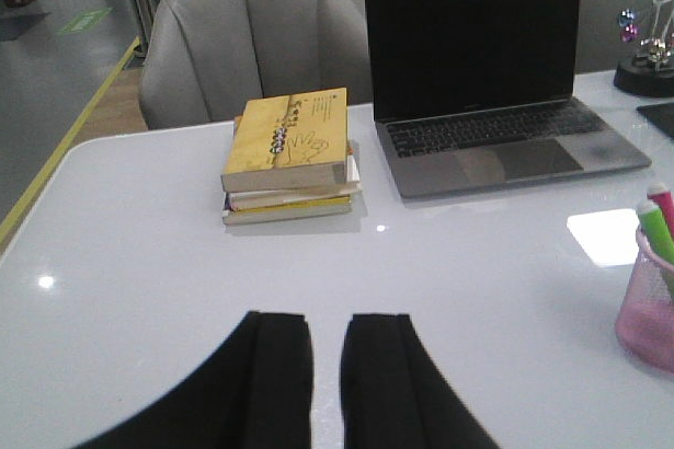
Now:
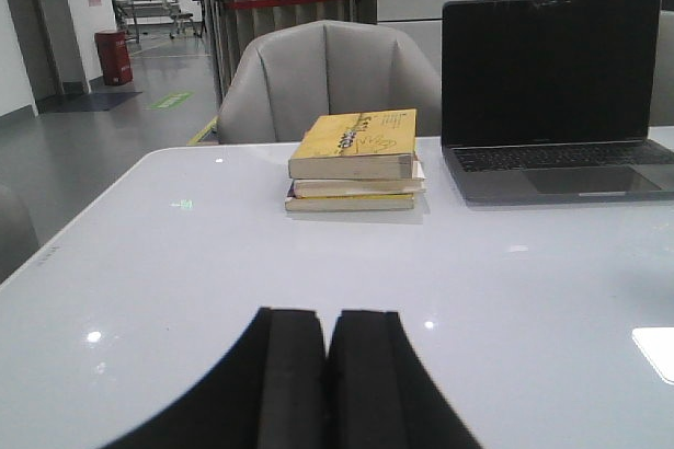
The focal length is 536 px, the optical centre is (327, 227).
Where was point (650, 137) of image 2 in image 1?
[575, 94]
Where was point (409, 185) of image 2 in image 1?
[345, 188]
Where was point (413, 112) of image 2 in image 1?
[344, 92]
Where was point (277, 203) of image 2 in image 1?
[215, 213]
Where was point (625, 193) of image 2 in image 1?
[549, 176]
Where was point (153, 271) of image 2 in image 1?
[98, 320]
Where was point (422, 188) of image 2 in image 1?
[358, 189]
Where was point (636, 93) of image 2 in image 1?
[561, 52]
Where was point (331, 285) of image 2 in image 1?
hidden
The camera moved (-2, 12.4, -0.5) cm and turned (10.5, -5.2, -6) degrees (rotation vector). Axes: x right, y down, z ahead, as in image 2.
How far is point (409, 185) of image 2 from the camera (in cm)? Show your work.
In image 1: (345, 188)
Lens distortion: small
Without the rotation = (345, 188) rotated by (-10.5, 5.2, 6) degrees = (393, 291)
Disparity in y = 291 − 185 = 106 px
Pixels from centre = 291 − 227 = 64 px
Depth = (focal length × move down − pixels from centre × move ahead) ÷ disparity = (536 × 12.4 − 64 × (-0.5)) ÷ 106 = (6646.4 − (-32)) ÷ 106 = 6678.4 ÷ 106 = 63.0 cm
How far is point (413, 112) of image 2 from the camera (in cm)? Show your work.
In image 1: (344, 92)
Lens distortion: small
Without the rotation = (344, 92) rotated by (-10.5, 5.2, 6) degrees = (401, 197)
Disparity in y = 197 − 112 = 85 px
Pixels from centre = 197 − 227 = -30 px
Depth = (focal length × move down − pixels from centre × move ahead) ÷ disparity = (536 × 12.4 − (-30) × (-0.5)) ÷ 85 = (6646.4 − 15) ÷ 85 = 6631.4 ÷ 85 = 78.0 cm
